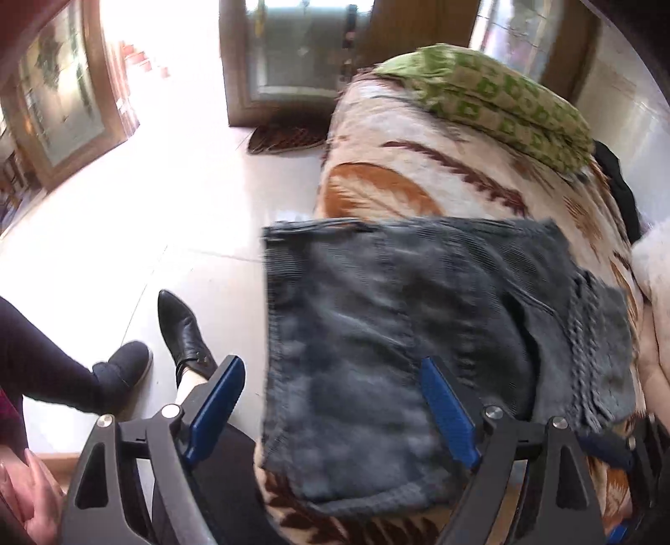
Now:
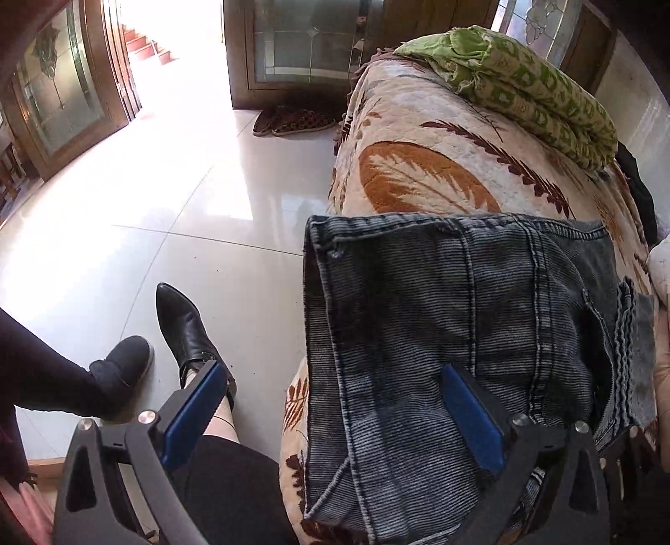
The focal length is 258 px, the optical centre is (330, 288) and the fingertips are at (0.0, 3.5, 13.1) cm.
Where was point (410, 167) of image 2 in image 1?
[364, 184]
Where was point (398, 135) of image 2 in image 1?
[358, 156]
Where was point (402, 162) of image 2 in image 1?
[358, 181]
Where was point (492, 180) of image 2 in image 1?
[442, 190]
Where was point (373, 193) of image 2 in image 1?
[329, 209]
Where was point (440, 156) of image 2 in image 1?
[392, 173]
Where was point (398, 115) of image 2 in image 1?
[362, 137]
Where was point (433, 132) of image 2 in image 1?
[390, 151]
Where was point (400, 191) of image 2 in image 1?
[351, 206]
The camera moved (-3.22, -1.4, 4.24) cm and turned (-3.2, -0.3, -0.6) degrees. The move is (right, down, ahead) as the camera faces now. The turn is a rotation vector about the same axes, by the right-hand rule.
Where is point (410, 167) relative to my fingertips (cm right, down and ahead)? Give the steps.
Same point in image 1: (364, 184)
Lens distortion: too large to triangulate
Depth by eye ~ 19.4 cm
Right of the camera ~ 6.7 cm
Down from the camera ~ -10.3 cm
From the fingertips = (right, down, depth) - fingertips = (6.7, -10.3, 19.4) - (0.0, 3.5, 13.1) = (6.7, -13.8, 6.3) cm
Between the fingers? no
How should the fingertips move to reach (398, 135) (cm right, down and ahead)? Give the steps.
Same point in image 1: (358, 156)
Lens distortion: too large to triangulate
Depth by eye ~ 22.1 cm
Right of the camera ~ 6.9 cm
Down from the camera ~ -15.4 cm
From the fingertips = (right, down, depth) - fingertips = (6.9, -15.4, 22.1) - (0.0, 3.5, 13.1) = (6.9, -18.9, 9.0) cm
Between the fingers? no
